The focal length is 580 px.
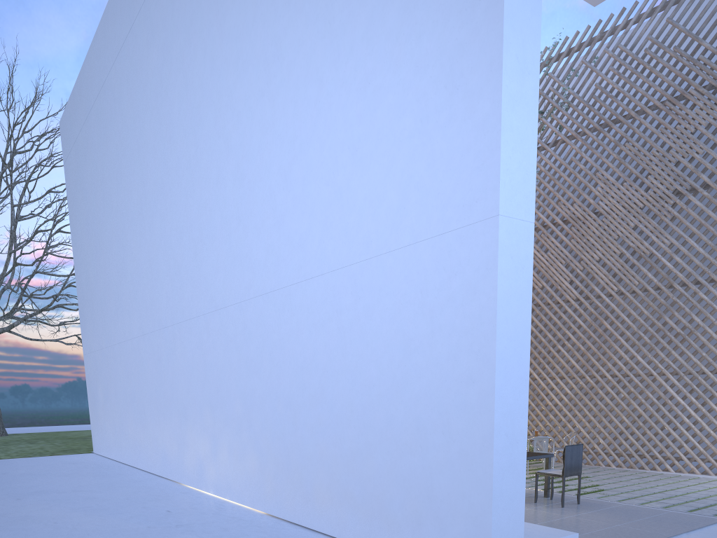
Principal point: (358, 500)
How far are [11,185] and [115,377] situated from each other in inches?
308

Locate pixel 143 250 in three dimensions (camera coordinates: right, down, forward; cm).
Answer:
(-198, -231, 532)

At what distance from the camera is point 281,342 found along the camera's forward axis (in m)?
3.39

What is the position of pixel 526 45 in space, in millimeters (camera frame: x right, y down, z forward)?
(574, -1557, 1973)

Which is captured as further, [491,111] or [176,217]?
[176,217]

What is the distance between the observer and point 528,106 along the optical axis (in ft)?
6.63

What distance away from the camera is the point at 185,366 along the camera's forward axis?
4789 millimetres

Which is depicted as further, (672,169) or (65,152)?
(65,152)

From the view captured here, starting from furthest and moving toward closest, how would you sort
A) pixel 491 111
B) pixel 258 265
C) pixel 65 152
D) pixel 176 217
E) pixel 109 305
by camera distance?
pixel 65 152 → pixel 109 305 → pixel 176 217 → pixel 258 265 → pixel 491 111

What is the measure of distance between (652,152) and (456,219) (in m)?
4.26

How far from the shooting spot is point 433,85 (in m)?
2.19

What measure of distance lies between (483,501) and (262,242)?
222 cm

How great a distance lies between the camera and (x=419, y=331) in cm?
242

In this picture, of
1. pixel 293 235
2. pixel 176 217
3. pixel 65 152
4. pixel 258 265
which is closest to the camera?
pixel 293 235

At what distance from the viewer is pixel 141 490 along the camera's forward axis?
4948 mm

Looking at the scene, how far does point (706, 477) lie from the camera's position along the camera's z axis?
199 inches

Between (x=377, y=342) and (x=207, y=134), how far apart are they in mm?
2398

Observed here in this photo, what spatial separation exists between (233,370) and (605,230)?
4.03m

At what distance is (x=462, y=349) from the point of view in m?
2.23

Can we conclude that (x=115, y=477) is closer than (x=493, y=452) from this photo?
No

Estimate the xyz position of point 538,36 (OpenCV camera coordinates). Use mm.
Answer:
(623, -1609, 1999)

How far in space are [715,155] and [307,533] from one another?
471 cm

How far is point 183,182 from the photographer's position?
14.2 feet
